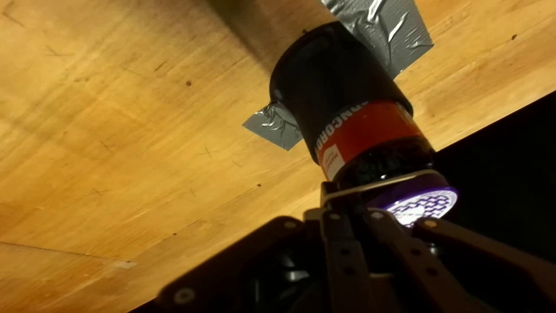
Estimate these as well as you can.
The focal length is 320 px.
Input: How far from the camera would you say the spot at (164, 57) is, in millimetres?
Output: 222 millimetres
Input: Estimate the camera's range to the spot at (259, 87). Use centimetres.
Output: 26.8 centimetres
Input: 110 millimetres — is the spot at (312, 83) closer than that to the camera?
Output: no
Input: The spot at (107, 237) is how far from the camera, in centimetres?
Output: 38.0 centimetres
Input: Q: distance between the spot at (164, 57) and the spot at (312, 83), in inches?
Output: 4.2 inches
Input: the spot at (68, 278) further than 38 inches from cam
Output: no
